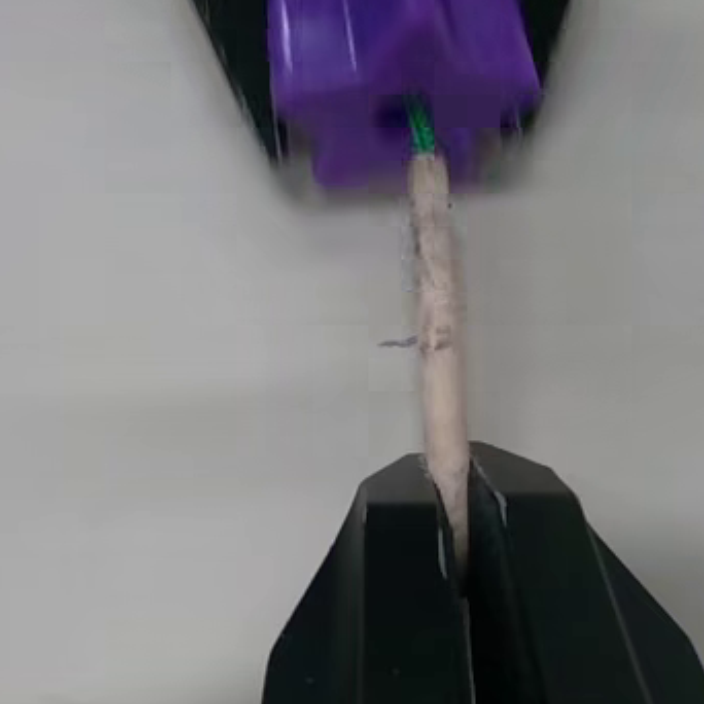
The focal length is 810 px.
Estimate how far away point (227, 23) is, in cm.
10.3
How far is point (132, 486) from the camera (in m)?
0.102
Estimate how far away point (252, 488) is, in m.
0.101
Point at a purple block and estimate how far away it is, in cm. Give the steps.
Position in the image: (383, 17)
Endpoints: (270, 58), (532, 58)
Size in pixels = 532 - 270 = 262 px
True size: about 3.2 cm
Distance = focal length * true size / size in pixels = 810 * 3.2 / 262 = 9.9 cm
